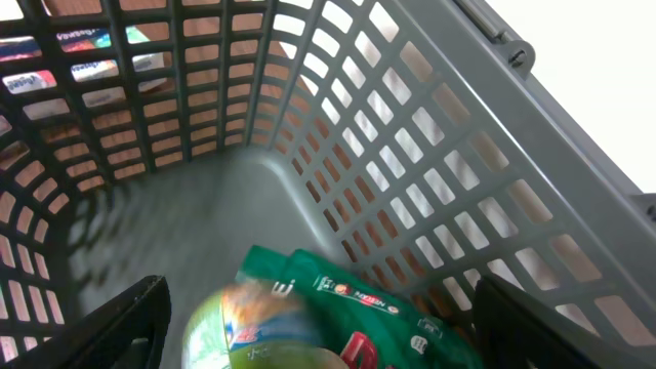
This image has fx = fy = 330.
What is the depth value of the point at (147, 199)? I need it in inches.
12.4 in.
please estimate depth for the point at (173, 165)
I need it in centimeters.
33.5 cm.
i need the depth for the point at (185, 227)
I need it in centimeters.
31.8 cm.
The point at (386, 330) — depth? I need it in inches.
9.4 in.
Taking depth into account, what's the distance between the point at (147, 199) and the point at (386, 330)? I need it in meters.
0.245 m.
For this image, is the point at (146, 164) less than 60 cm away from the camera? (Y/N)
Y.
